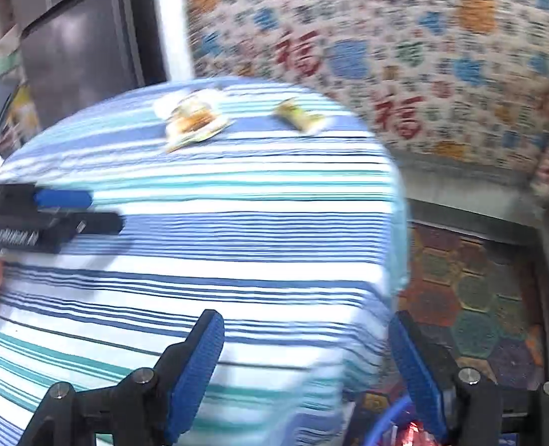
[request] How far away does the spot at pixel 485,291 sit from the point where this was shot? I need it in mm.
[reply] 652
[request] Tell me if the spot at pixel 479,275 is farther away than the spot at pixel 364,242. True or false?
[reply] True
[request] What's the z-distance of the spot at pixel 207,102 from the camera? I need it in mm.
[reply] 332
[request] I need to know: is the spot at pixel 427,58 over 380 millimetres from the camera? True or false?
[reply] True
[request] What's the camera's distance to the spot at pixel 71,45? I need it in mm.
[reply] 763
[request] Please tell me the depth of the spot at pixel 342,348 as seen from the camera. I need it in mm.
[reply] 166
